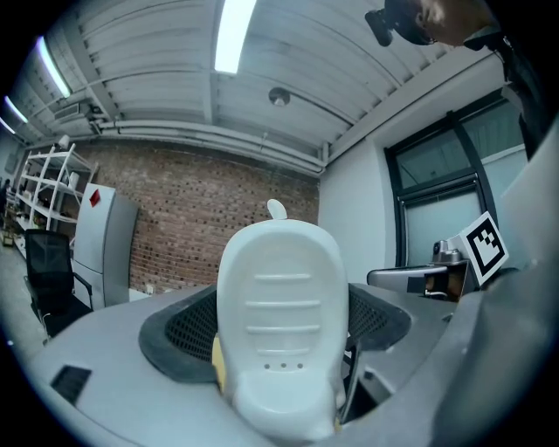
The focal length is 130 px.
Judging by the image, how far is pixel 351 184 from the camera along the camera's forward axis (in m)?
1.503

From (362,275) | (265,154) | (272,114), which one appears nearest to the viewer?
(362,275)

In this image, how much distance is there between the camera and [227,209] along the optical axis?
5.287 ft

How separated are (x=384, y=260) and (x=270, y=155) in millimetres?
1822

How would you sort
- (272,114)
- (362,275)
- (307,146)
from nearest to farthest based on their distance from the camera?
(362,275) < (272,114) < (307,146)

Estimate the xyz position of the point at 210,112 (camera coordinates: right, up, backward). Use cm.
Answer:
(-83.0, 129.0, -116.9)

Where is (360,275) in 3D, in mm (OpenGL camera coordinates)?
(819, -556, -1180)

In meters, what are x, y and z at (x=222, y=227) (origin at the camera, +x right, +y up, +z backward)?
(-0.728, -0.073, -1.561)

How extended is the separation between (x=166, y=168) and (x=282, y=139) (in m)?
1.712

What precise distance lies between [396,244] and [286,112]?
1.936 metres

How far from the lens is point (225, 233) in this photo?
61.66 inches

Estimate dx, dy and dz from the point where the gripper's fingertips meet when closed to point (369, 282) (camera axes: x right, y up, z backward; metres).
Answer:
(0.101, -0.021, -0.025)

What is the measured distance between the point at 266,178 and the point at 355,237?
1.413 meters

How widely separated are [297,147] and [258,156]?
2.094 feet

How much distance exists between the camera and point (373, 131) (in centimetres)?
118.0

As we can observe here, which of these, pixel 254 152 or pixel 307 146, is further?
pixel 307 146

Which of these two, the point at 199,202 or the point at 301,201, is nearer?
the point at 199,202

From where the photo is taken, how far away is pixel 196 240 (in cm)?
142.4

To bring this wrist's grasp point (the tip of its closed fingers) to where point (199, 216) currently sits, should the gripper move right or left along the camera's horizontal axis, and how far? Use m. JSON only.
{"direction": "left", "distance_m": 1.008}

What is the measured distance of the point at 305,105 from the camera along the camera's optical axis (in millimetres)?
1220

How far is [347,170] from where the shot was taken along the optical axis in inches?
62.84

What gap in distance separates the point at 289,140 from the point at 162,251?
2303mm

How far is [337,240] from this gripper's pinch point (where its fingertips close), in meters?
1.658

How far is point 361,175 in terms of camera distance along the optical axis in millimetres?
1366

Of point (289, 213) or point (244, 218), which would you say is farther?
point (289, 213)

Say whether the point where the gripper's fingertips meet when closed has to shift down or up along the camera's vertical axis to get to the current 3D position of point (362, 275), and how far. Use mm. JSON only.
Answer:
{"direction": "down", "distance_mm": 494}

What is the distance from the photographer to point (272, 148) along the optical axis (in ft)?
5.280
